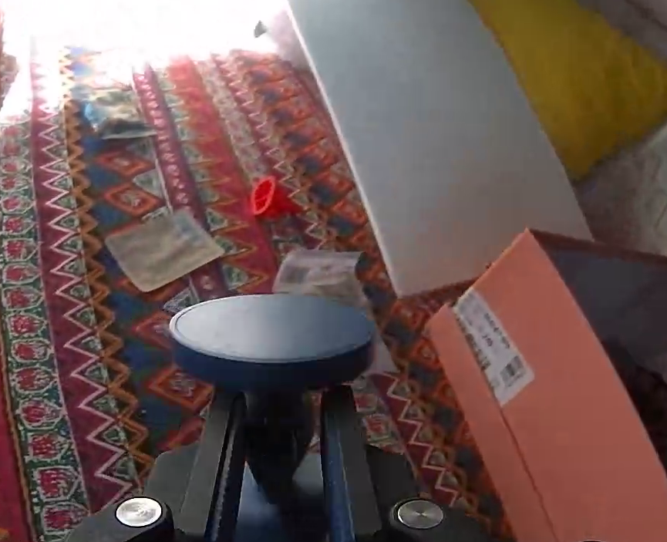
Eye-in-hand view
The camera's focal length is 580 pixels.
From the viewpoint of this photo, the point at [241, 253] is 0.424 meters away.
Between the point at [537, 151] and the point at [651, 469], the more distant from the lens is the point at [537, 151].
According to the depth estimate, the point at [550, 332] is 0.373 meters from the camera.
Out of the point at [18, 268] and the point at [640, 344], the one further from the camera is the point at [640, 344].
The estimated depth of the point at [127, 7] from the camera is 0.609 meters.
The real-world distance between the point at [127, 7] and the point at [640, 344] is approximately 0.725 meters.
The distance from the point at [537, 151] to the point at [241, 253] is 0.381 meters.
